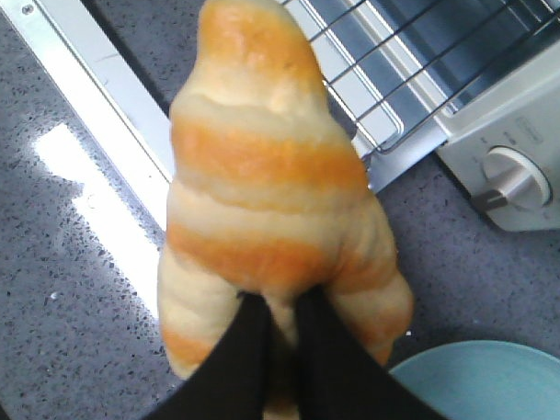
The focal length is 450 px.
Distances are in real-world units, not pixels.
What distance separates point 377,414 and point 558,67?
15.5 centimetres

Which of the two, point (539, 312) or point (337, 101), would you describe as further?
point (539, 312)

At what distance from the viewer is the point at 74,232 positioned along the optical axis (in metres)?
0.277

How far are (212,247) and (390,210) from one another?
8.15 inches

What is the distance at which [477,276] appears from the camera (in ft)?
0.953

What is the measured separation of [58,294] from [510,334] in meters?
0.279

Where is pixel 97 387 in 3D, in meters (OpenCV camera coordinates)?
(-0.106, 0.103, 0.268)

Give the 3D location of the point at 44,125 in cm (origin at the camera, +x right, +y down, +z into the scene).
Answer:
(-14.6, -5.3, 28.3)

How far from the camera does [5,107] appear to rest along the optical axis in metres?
0.282

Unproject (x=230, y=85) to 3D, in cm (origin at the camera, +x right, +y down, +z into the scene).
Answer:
(-1.2, -3.0, 10.9)

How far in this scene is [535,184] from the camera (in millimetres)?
203

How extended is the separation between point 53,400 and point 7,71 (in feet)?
0.661

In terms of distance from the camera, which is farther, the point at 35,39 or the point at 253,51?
the point at 35,39

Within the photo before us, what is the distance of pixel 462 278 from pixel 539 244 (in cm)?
5.6

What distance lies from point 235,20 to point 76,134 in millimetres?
210

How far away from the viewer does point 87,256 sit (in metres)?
0.276

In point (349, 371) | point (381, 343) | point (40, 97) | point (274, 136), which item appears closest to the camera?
point (349, 371)

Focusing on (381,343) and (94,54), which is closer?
(381,343)

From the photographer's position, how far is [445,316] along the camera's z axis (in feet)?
0.939

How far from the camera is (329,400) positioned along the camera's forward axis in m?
0.067

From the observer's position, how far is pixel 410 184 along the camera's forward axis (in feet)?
0.968

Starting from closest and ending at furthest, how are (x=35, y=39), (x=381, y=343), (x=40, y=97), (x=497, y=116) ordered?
1. (x=381, y=343)
2. (x=497, y=116)
3. (x=35, y=39)
4. (x=40, y=97)

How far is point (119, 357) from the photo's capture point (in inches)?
10.66
